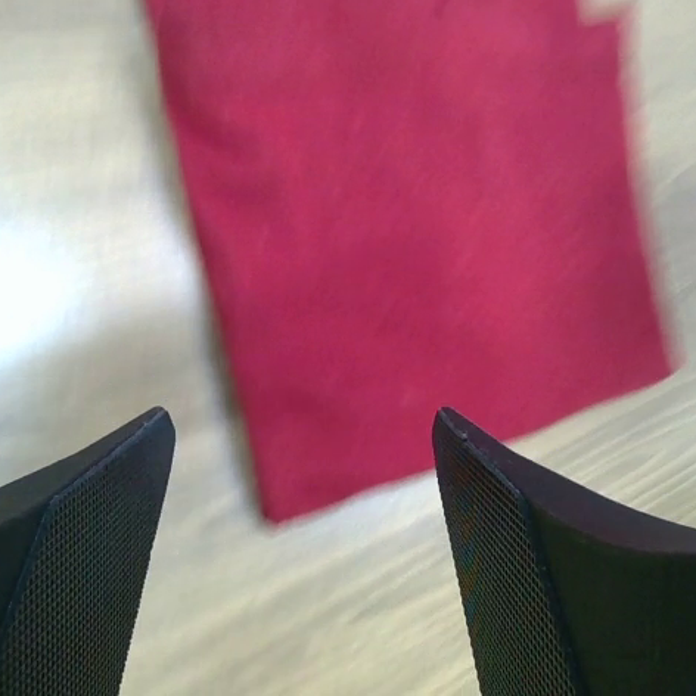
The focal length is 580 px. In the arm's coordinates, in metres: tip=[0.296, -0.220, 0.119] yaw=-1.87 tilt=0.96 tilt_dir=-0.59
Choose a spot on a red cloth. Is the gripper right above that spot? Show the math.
Red cloth: at (403, 158)
Going straight down, the gripper lands at: (216, 399)
Offset right in the picture: about 0.083 m
Offset up in the picture: about 0.109 m
Picture right, in the arm's axes = (cos(yaw), sin(yaw)) = (cos(-1.87), sin(-1.87)) = (-0.295, -0.956)
Picture up, in the arm's axes = (-sin(yaw), cos(yaw)) = (0.956, -0.295)
Move = offset right * picture right + offset up * picture up = 0.083 * (-0.295, -0.956) + 0.109 * (0.956, -0.295) = (0.080, -0.112) m
Goal = tip + move = (0.296, -0.220) + (0.080, -0.112) = (0.376, -0.332) m
Length of the move = sqrt(0.080^2 + (-0.112)^2) = 0.138 m
Lined up (within 0.02 m)? 0.138 >= 0.02, so no
